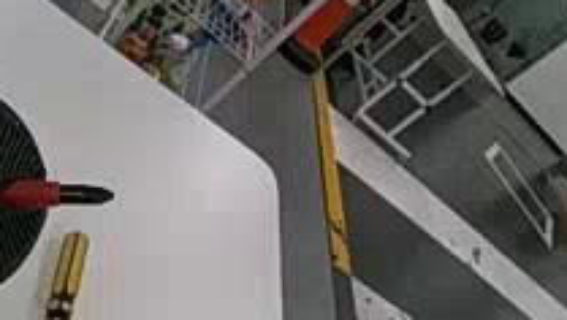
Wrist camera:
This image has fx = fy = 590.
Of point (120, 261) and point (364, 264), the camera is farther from point (364, 264).
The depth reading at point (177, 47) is 1.36 m.
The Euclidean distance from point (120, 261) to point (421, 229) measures 2.98 m.
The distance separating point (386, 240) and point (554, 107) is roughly 6.16 m.
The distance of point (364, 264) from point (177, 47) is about 1.53 m.
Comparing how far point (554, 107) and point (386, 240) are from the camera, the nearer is point (386, 240).
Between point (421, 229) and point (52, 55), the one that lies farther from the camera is point (421, 229).
